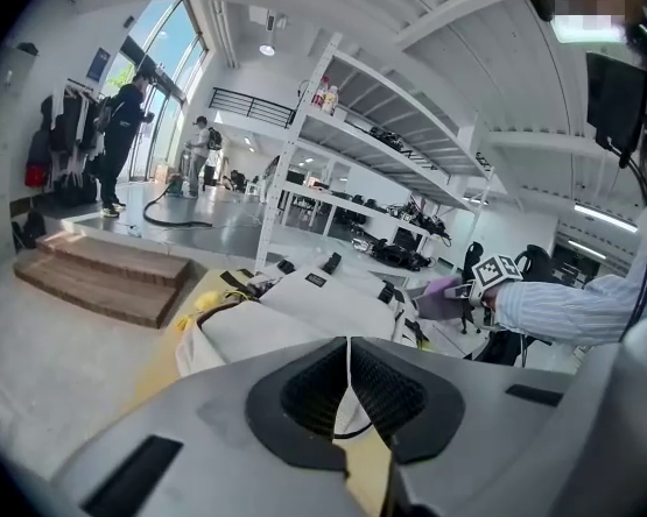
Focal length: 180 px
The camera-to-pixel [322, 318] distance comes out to 0.31 m.
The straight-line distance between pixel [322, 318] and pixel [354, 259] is 1.05 m.
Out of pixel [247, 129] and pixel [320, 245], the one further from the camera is pixel [247, 129].
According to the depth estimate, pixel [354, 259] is 1.33 m from the camera.
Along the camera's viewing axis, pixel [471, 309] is 0.33 m out.
